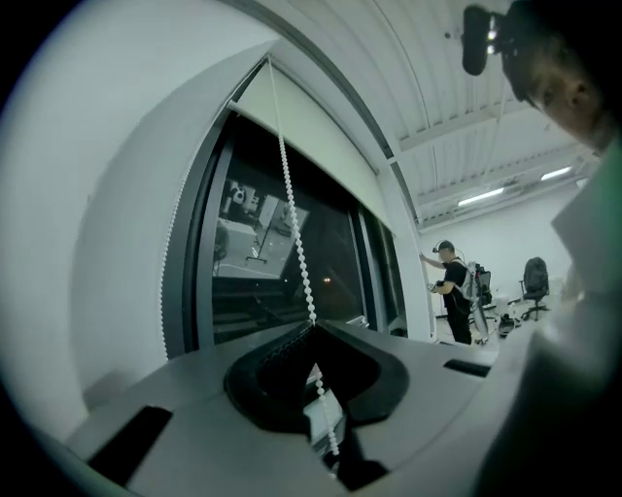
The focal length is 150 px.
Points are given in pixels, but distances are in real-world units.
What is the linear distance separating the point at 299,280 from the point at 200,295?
0.267 meters

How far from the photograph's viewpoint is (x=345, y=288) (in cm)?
57.3

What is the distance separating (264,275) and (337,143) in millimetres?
843

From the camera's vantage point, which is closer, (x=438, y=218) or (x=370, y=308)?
(x=370, y=308)

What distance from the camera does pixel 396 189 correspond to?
4.180ft

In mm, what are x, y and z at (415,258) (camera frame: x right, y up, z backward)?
(885, -82, -1079)

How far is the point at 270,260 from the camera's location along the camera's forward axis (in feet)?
1.232

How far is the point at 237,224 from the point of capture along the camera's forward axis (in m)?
0.328

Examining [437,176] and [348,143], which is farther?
[437,176]

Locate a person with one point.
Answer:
(453,291)

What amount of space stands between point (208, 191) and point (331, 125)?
36.34 inches

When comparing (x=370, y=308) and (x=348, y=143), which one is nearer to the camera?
(x=370, y=308)

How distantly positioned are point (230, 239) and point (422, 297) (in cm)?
135.2

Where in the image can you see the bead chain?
(293, 214)

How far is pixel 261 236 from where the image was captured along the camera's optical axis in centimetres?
37.2

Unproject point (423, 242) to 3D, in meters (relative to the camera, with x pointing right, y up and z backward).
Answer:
(2.928, 0.179, -3.252)

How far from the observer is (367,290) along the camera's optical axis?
0.628m

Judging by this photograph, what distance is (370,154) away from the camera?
1.173 metres

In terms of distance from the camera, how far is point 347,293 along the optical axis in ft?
1.886
